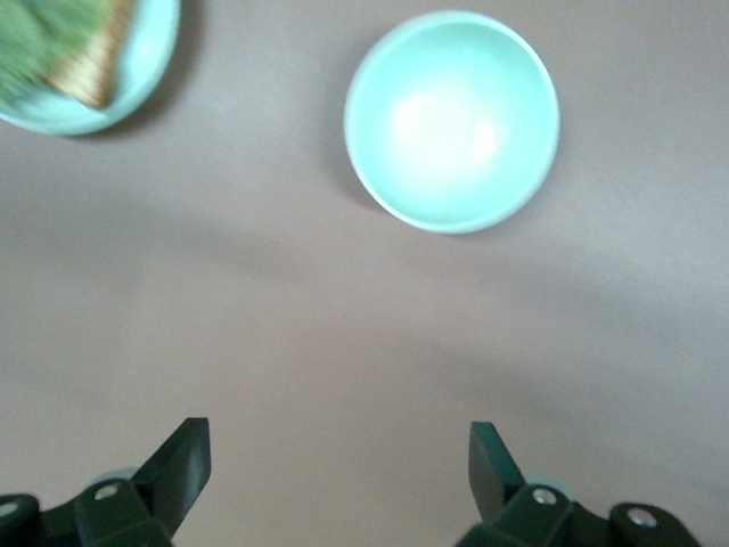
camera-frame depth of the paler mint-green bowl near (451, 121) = 32.7 centimeters
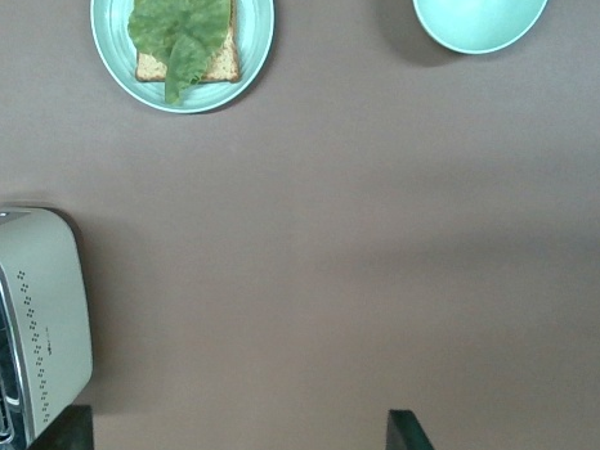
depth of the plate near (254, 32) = 55.8 centimeters
